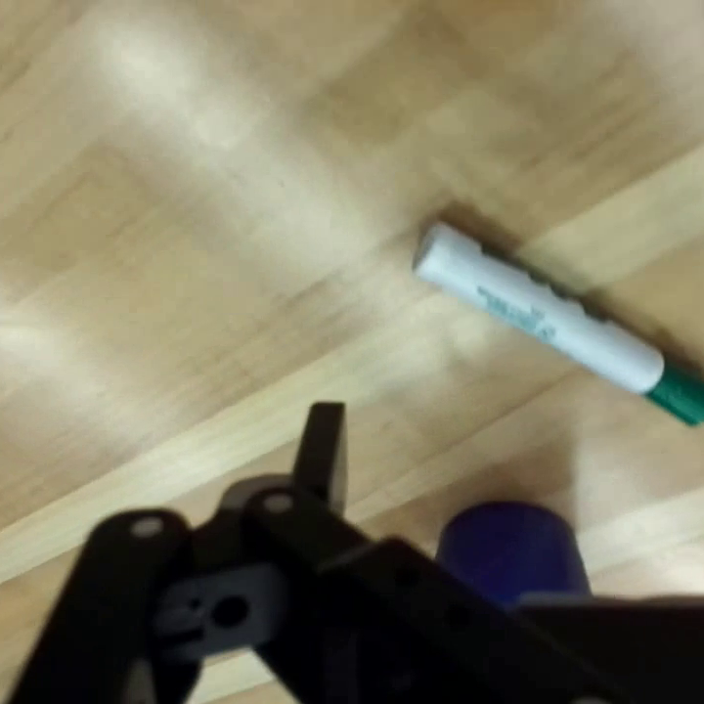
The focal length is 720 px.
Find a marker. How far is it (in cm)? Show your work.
Pixel: (566, 328)
Edges: (557, 349), (581, 304)
Size in the image = √((581 - 557)² + (349 - 304)²) = 51 px
True size ≈ 1.7 cm
Distance from the camera = focal length · true size / size in the image = 720 · 1.7 / 51 = 24.0 cm
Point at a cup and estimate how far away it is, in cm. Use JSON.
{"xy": [510, 552], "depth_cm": 27.9}
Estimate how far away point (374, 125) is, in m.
0.22
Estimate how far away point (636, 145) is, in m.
0.22
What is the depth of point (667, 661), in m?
0.09
